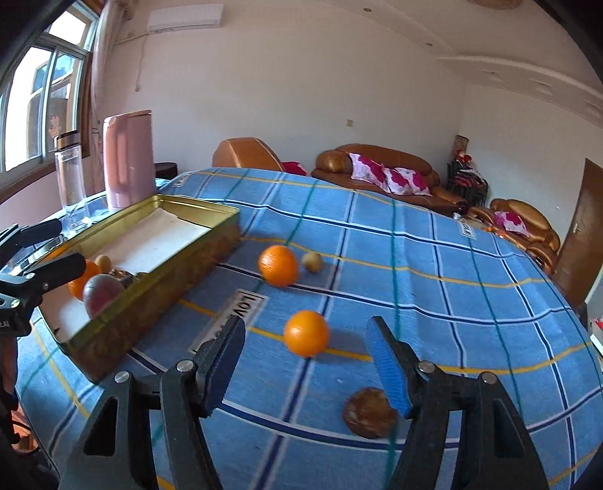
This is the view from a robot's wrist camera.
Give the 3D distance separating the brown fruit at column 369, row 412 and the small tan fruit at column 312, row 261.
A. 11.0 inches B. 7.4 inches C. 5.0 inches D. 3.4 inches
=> B
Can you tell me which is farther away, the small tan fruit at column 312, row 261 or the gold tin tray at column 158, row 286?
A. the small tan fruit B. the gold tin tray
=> A
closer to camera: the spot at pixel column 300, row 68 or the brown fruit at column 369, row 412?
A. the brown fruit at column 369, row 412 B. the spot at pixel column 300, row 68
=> A
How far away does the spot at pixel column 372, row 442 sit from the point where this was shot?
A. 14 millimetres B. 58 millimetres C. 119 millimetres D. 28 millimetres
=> C
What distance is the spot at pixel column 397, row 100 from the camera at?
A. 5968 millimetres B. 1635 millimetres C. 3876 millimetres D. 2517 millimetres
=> D
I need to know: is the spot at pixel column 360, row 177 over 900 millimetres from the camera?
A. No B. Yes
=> B
